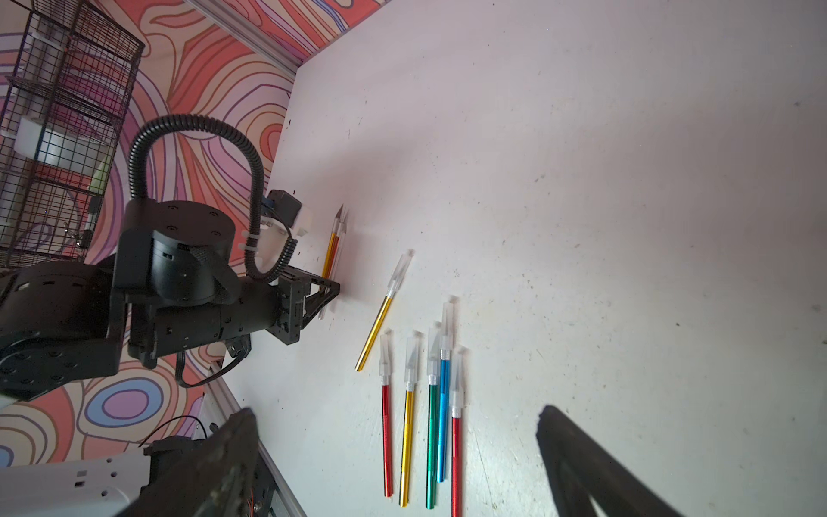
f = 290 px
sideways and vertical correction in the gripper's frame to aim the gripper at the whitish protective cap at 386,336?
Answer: Left by 1.8 cm and down by 13.6 cm
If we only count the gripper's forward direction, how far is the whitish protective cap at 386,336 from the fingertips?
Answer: 19.8 cm
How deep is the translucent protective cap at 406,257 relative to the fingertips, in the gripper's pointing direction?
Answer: 24.0 cm
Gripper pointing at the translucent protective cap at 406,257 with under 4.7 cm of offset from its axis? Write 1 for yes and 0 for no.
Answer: 0
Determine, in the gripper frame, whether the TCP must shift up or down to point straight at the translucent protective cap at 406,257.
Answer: Down
